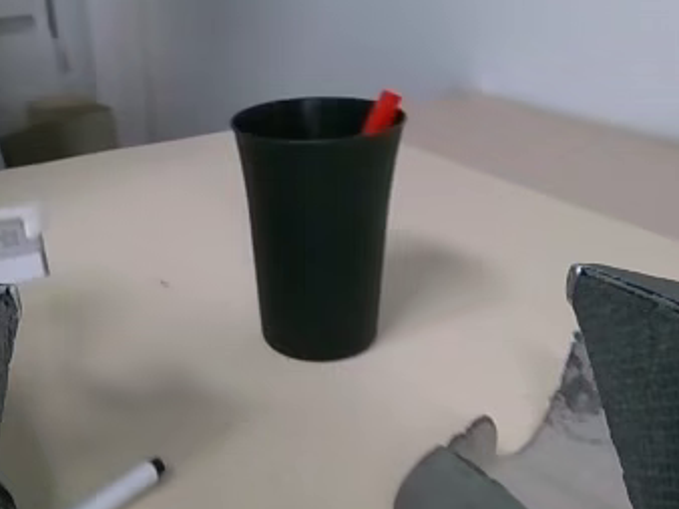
depth of point (649, 135) I'd estimate 74.1 cm.
depth of point (236, 355) I'd estimate 39.9 cm.
depth of point (625, 282) I'd estimate 9.6 cm.
